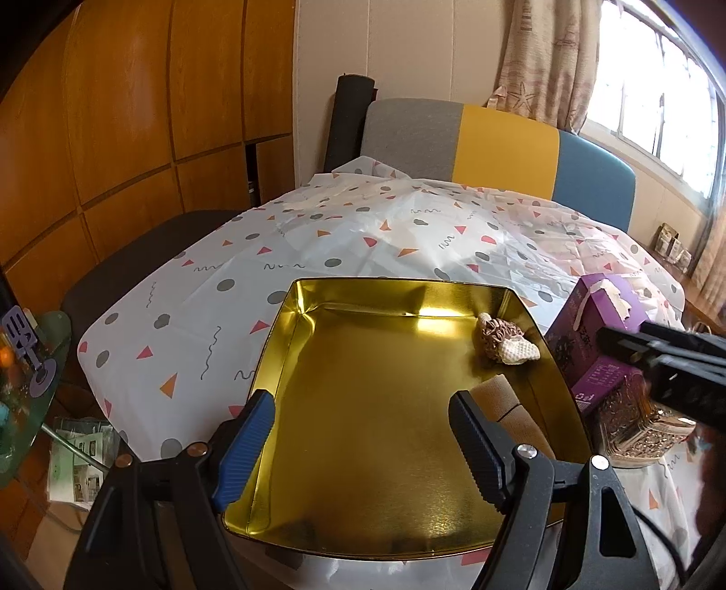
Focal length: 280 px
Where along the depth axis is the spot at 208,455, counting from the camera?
The camera is 67 mm from the spot at 208,455.
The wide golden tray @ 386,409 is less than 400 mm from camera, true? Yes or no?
yes
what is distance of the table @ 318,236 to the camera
Maybe 500 mm.
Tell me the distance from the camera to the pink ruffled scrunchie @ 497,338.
That's 270 mm.
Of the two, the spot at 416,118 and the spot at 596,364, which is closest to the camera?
The closer one is the spot at 596,364.
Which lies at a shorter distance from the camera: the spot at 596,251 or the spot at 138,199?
The spot at 596,251 is in front.
